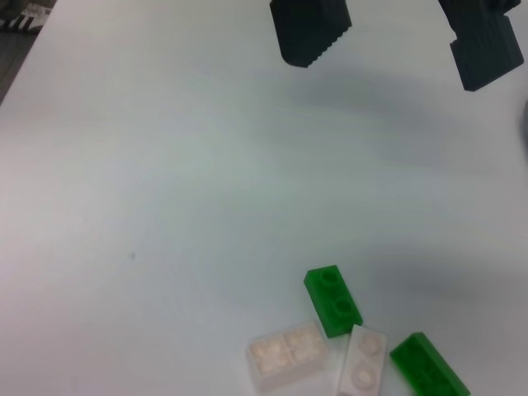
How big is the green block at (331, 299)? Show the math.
Actual size ≈ 3.2 cm
Opposite edges: (318, 269), (346, 332)
Size in the image = √((346 − 318)² + (332 − 269)²) = 69 px
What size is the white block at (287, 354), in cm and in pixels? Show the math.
Actual size ≈ 3.6 cm
Opposite edges: (249, 368), (326, 342)
Size in the image = √((326 − 249)² + (368 − 342)²) = 81 px
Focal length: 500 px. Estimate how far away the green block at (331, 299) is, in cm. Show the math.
Distance from the camera = focal length × actual size ÷ size in the image = 500 × 3.2 ÷ 69 = 23.2 cm
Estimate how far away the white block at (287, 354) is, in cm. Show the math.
Distance from the camera = focal length × actual size ÷ size in the image = 500 × 3.6 ÷ 81 = 22.2 cm
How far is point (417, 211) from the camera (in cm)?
27.9
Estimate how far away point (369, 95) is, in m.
0.342
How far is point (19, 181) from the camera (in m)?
0.261
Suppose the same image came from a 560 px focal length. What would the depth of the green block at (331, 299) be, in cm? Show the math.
Distance from the camera = focal length × actual size ÷ size in the image = 560 × 3.2 ÷ 69 = 26.0 cm
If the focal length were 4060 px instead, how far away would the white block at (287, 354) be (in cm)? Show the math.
Distance from the camera = focal length × actual size ÷ size in the image = 4060 × 3.6 ÷ 81 = 180.4 cm
